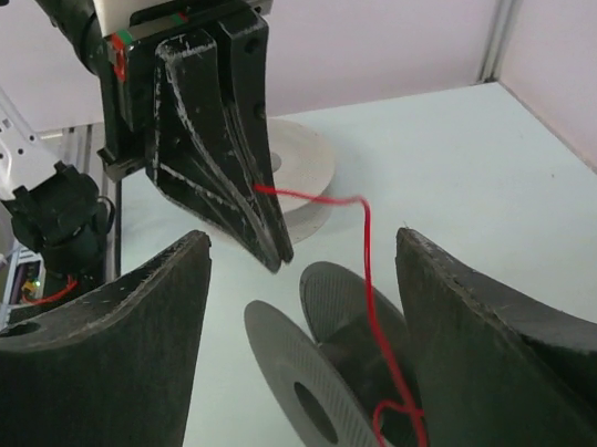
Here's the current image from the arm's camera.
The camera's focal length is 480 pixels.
(1) teleop check: sideways distance from claw to the spool at (328,377)?
Solution: Right: 0.6 in
(2) The spool at (328,377): how far in front of the fingers, along the direction the hand points?
Solution: 0.6 in
